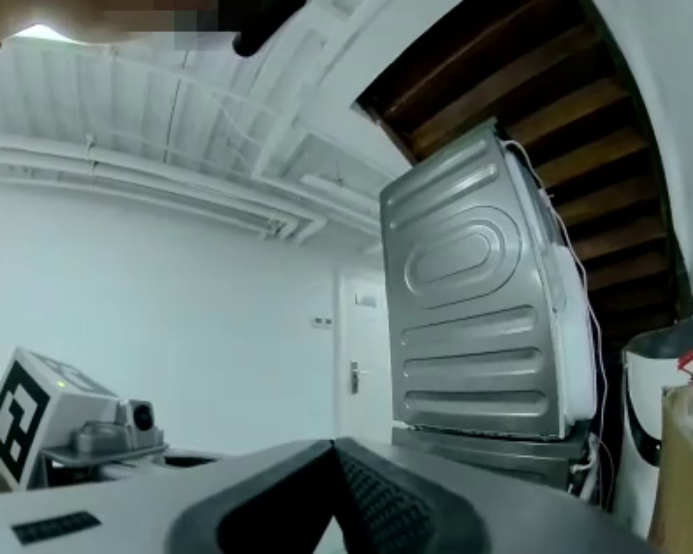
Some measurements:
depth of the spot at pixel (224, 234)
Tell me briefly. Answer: About 6.7 ft.
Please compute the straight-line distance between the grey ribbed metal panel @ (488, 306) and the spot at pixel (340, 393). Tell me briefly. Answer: My estimate is 6.6 ft.
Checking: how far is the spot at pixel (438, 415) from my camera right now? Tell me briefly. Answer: The depth is 2.0 ft.
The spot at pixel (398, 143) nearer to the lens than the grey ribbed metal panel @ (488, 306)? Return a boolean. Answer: false
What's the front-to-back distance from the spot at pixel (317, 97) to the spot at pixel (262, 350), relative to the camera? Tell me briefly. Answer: Roughly 2.5 ft farther from the camera.
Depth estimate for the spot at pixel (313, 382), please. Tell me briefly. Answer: About 7.0 ft from the camera.
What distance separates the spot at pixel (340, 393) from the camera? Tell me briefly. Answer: It's about 7.4 ft away.
